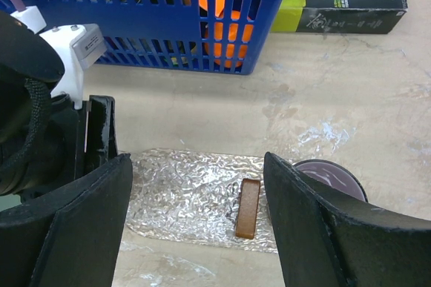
How far forward along the tool axis does the purple mug at (331, 175) sit relative to the gripper's fingertips?
Answer:
Roughly 6.6 cm ahead of the tips.
how far left-right is the purple mug at (331, 175) relative to the hand
Answer:
Estimate: 13.4 cm right.
